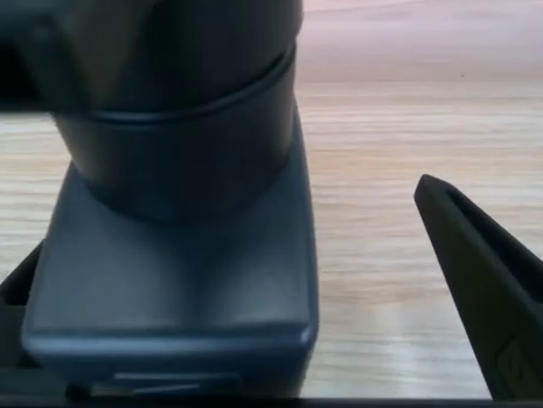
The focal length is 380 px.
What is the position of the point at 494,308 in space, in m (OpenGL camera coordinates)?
(0.050, -0.023, -0.088)

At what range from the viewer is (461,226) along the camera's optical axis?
10.0 cm

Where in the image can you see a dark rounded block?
(175, 264)

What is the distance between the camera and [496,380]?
87mm

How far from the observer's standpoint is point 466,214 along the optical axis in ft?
0.346

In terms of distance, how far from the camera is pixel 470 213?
105mm

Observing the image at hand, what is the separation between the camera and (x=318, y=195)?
0.184 m

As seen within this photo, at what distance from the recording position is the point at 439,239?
0.111m

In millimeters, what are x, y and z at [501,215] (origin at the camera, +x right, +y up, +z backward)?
(103, -5, -178)

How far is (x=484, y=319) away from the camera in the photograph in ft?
0.301

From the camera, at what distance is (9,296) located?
73 mm
